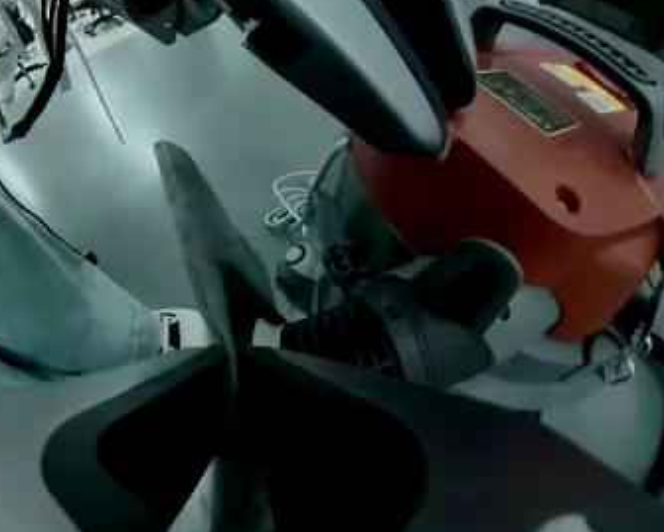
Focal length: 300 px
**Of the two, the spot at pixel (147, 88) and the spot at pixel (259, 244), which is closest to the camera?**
the spot at pixel (259, 244)

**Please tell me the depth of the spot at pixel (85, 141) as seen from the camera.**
789 mm

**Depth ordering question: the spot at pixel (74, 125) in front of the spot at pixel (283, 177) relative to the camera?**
no

